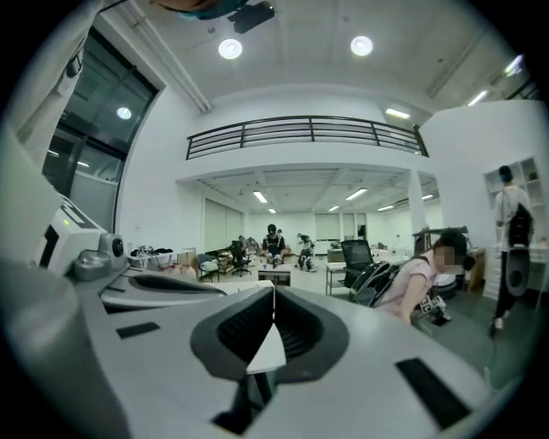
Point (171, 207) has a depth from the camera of 2.49 m.
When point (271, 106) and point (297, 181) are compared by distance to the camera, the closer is point (271, 106).
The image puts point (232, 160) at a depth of 2.37 m.
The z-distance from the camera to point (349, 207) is 5.22 m.
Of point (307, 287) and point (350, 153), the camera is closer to point (350, 153).
